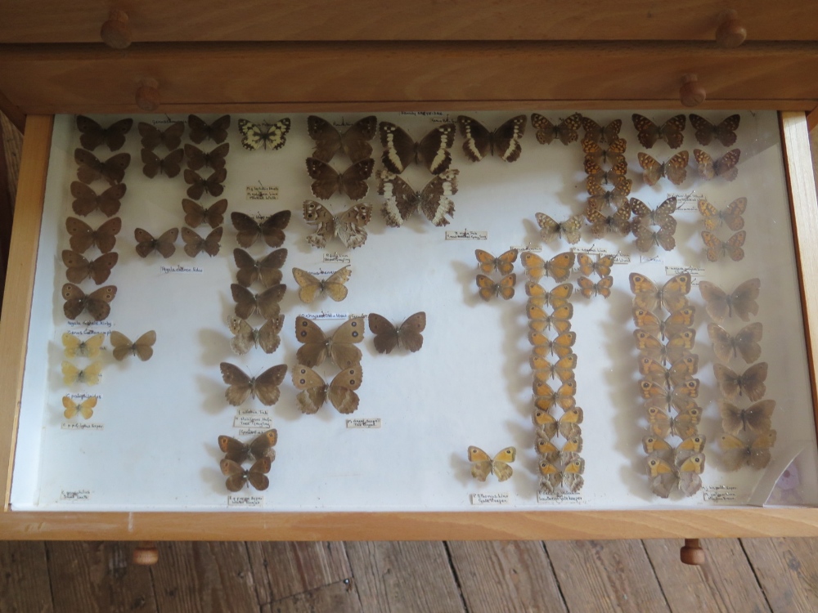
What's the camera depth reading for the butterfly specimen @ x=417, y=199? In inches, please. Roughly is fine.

26

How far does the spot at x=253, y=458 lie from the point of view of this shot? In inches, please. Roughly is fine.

24

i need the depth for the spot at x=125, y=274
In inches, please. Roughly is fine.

26

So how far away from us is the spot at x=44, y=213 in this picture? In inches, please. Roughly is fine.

26

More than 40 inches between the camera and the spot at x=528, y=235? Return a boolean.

false

